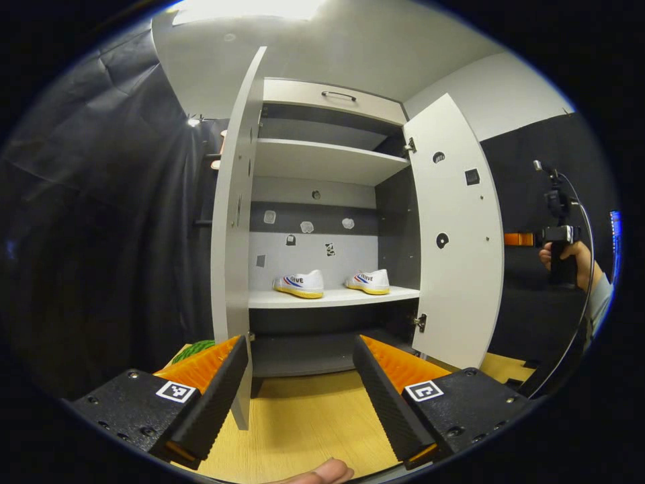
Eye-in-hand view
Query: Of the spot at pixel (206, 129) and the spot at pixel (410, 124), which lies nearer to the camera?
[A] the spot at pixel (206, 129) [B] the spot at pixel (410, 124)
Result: [B]
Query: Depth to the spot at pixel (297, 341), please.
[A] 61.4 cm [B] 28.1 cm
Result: [A]
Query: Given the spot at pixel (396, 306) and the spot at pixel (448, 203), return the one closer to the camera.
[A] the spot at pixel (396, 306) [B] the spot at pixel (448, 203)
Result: [B]
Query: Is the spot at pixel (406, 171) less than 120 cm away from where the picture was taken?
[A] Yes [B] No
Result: [A]
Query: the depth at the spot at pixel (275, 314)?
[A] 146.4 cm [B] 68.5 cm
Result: [B]
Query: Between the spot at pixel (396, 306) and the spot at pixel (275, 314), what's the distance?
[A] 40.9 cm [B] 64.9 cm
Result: [A]
